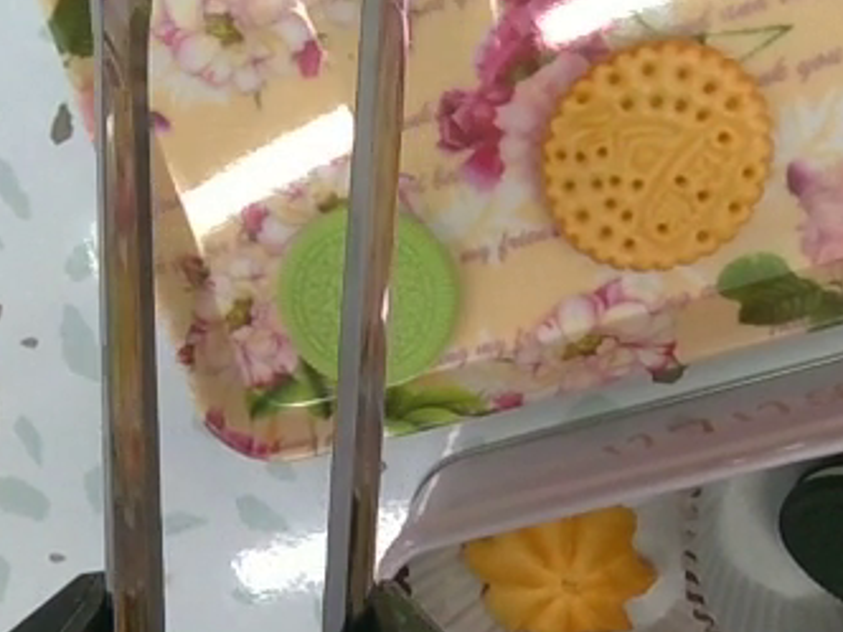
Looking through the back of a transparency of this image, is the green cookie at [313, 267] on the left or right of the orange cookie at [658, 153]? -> right
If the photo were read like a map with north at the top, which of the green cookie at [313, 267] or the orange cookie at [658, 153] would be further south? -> the green cookie
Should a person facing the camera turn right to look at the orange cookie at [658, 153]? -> no
